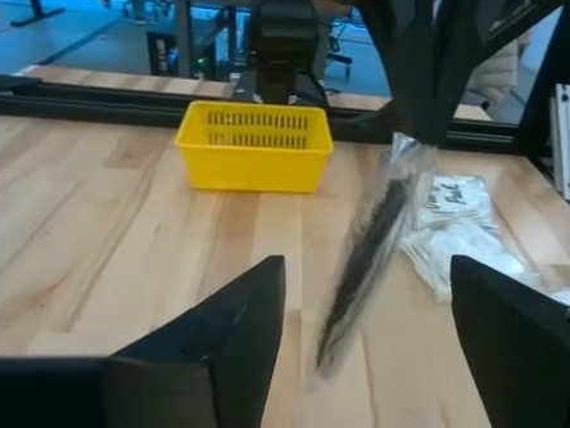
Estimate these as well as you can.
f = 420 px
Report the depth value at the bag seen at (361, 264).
About 12 centimeters.
